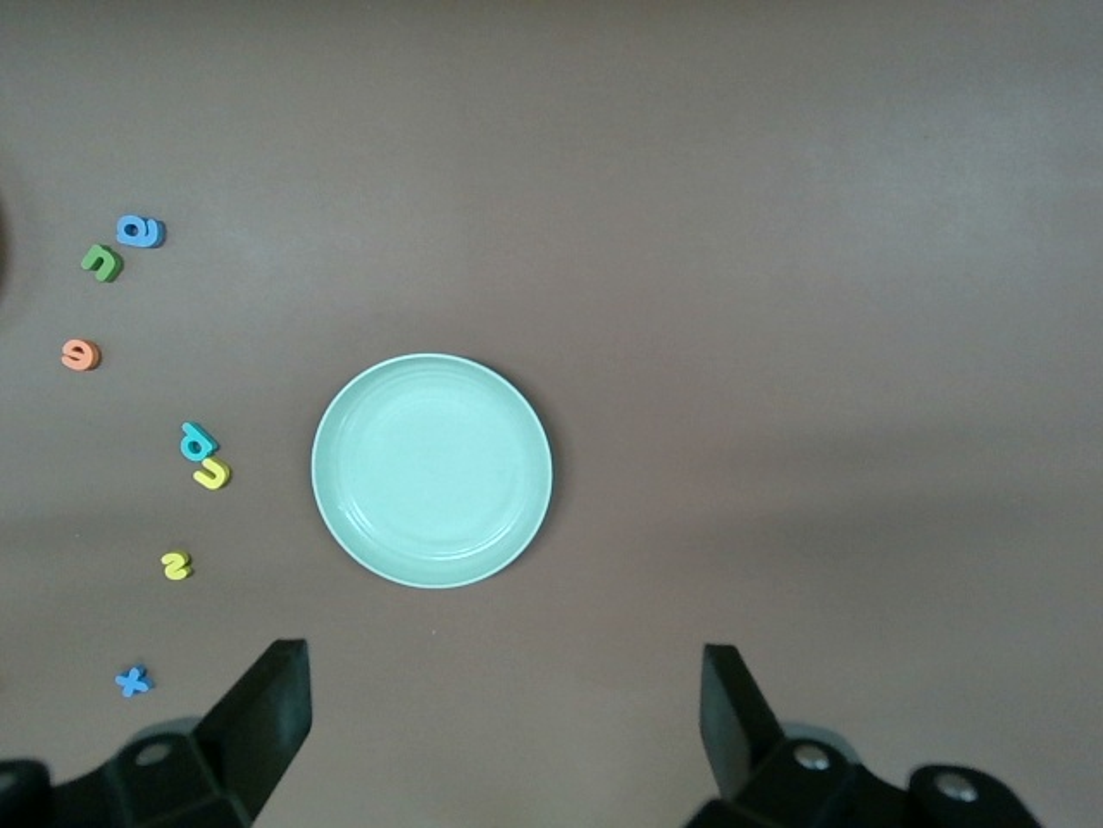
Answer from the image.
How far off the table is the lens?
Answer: Approx. 55.8 centimeters
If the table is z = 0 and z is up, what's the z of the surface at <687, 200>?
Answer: Approx. 0.0 centimeters
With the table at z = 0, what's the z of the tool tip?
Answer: Approx. 40.6 centimeters
